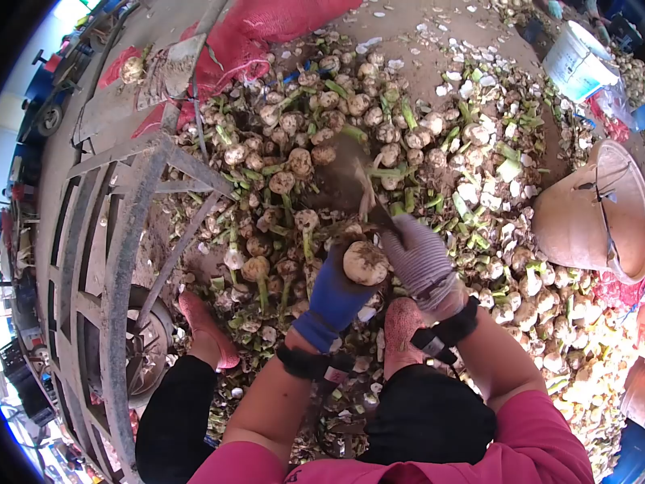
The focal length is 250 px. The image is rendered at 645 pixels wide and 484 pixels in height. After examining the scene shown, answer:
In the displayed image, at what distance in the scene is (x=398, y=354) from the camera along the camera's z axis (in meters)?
0.464

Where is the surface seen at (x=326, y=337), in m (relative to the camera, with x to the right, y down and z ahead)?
(0.004, 0.120, 0.295)

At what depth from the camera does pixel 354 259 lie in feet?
0.996

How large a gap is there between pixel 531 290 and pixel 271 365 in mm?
525

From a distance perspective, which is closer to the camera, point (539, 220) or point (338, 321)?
point (338, 321)

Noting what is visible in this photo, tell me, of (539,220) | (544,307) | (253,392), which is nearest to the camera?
(253,392)

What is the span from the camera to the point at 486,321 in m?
0.254

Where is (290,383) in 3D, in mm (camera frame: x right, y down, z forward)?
(-45, 177, 276)

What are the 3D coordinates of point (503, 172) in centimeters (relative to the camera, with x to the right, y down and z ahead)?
(43.0, -17.5, 46.1)

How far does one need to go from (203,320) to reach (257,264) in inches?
8.31

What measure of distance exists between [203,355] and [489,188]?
0.765 metres

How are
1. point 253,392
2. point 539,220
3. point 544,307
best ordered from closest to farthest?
point 253,392 → point 544,307 → point 539,220

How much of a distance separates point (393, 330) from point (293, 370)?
27.5cm

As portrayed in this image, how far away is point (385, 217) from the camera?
30.5 cm

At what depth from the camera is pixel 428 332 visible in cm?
28.8

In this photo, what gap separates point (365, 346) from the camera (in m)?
0.517

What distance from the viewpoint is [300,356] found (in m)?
0.287

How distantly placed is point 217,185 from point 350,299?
1.206ft

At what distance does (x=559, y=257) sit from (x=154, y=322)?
3.433 feet

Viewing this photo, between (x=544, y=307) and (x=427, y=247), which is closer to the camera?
(x=427, y=247)

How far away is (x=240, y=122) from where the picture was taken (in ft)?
2.058

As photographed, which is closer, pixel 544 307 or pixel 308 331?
pixel 308 331

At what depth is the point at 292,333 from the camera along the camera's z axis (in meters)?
0.307
